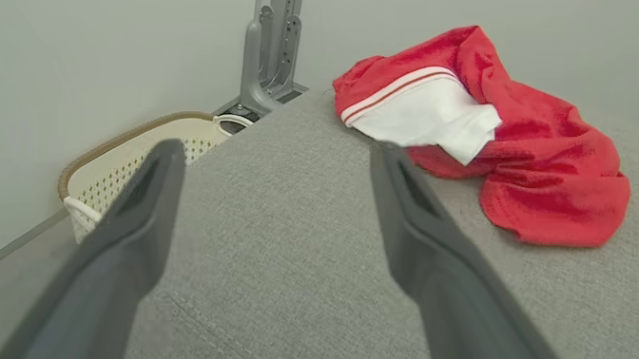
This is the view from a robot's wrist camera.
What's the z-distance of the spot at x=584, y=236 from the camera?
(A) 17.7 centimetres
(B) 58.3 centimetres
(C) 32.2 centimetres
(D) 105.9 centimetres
C
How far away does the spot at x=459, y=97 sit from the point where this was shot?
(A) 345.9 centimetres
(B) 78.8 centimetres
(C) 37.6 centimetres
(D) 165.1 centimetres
C
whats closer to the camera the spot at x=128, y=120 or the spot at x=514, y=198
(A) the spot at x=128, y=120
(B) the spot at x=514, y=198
B
